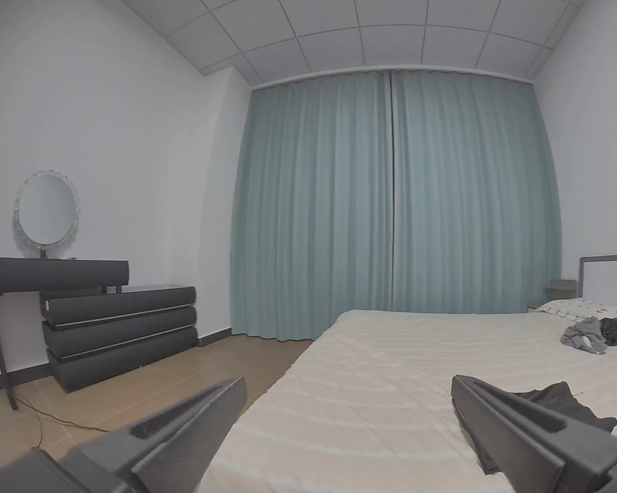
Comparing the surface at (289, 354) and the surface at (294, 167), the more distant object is the surface at (294, 167).
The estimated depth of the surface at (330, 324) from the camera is 1.9 metres.
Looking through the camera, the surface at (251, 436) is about 0.3 metres away.
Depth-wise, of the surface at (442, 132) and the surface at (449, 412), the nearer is the surface at (449, 412).
